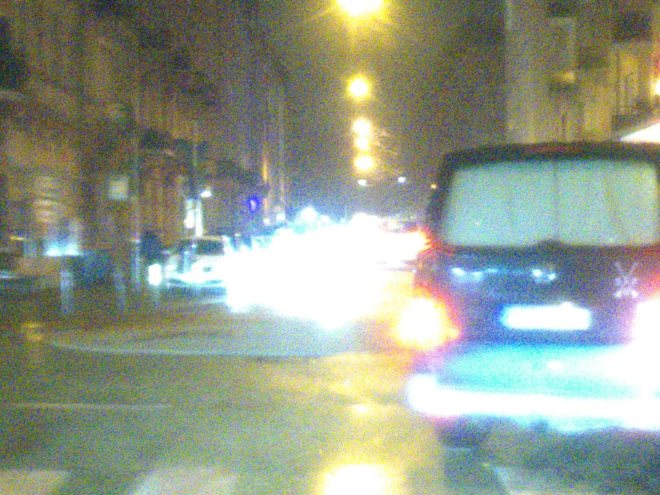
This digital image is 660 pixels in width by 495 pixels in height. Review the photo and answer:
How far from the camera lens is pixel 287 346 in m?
18.5

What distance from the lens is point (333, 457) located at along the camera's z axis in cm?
1039

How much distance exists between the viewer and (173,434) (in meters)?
11.5

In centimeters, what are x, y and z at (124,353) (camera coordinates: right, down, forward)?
(-233, 120, 1875)

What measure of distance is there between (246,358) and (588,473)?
8.85m

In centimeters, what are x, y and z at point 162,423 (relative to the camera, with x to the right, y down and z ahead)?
(-120, 126, 1189)

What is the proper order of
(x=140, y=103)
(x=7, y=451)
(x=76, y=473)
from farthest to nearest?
(x=140, y=103) → (x=7, y=451) → (x=76, y=473)

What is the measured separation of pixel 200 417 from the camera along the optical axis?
12.6 m

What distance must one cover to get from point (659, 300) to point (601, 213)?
2.04 feet

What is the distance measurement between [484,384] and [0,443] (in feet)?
11.9

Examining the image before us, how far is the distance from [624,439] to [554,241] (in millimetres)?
1175

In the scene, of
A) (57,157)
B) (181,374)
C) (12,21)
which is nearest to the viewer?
(181,374)

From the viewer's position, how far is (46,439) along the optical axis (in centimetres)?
1153

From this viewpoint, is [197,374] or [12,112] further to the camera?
[12,112]

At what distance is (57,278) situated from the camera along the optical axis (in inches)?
1580

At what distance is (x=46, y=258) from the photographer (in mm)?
39709

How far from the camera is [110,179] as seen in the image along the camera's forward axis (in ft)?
163

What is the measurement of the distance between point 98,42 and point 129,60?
20.5 ft

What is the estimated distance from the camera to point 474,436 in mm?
9479

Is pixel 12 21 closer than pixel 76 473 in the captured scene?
No

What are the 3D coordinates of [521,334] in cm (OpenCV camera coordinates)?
(109, 49, 933)

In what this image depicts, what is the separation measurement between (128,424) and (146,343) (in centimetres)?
748

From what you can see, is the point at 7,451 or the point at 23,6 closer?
the point at 7,451
